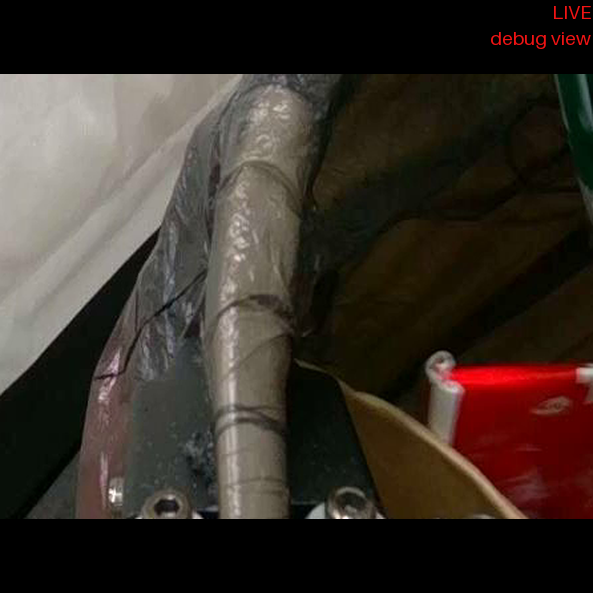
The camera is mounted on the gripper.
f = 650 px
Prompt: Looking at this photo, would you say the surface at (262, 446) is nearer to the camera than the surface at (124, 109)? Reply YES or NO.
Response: YES

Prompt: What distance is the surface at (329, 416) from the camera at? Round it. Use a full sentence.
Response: Along the camera's viewing axis, the surface at (329, 416) is 0.13 meters out.

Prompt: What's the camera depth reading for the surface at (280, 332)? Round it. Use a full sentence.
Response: The distance between the lens and the surface at (280, 332) is 0.11 meters.

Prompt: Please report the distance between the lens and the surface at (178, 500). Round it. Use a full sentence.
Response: Along the camera's viewing axis, the surface at (178, 500) is 0.10 meters out.

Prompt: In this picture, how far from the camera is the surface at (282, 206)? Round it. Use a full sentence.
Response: The surface at (282, 206) lies at roughly 0.12 meters from the camera.

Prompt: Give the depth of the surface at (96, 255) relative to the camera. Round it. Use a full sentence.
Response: The surface at (96, 255) sits 0.35 meters from the camera.

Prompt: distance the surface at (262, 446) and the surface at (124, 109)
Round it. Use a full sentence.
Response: Between the surface at (262, 446) and the surface at (124, 109), the distance is 0.26 meters.

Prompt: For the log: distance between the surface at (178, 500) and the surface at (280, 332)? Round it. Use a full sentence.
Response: The real-world distance between the surface at (178, 500) and the surface at (280, 332) is approximately 0.03 meters.

